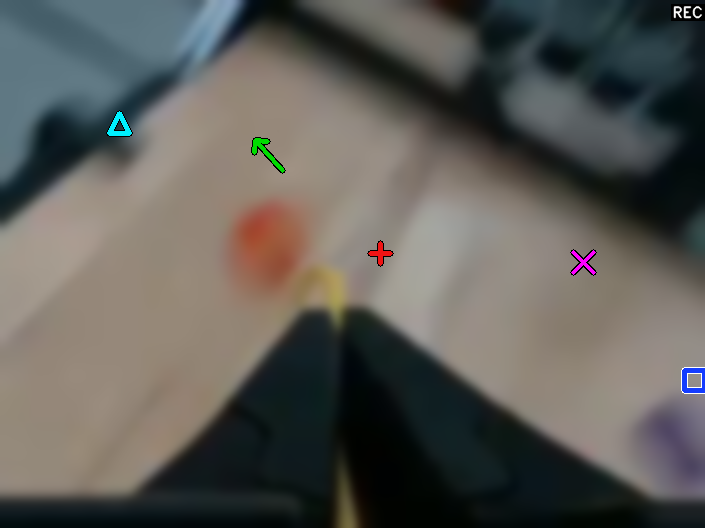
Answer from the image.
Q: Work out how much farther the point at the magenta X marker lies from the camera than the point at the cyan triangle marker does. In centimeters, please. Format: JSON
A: {"value_cm": 12.0}
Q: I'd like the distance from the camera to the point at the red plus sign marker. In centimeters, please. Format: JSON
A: {"value_cm": 46.4}
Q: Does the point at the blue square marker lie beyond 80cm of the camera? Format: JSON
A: {"value": false}
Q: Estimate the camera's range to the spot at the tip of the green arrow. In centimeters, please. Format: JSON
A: {"value_cm": 48.7}
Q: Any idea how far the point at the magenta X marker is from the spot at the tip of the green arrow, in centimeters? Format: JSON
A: {"value_cm": 24.2}
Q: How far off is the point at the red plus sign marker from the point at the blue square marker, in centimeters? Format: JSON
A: {"value_cm": 21.5}
